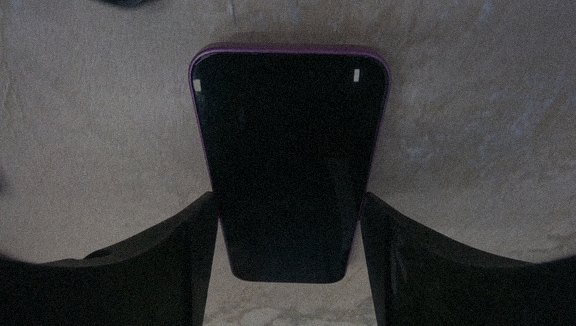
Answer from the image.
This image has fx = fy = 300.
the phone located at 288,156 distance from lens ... 4.8 inches.
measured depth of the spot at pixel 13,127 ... 5.5 inches.
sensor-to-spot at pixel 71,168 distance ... 6.0 inches.
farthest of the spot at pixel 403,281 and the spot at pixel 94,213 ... The spot at pixel 94,213.
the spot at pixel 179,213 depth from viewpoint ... 4.4 inches.
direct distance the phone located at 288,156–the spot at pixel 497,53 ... 3.4 inches.
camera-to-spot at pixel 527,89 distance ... 4.5 inches.
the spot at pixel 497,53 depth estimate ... 4.2 inches.
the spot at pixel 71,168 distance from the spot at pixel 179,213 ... 3.4 inches.
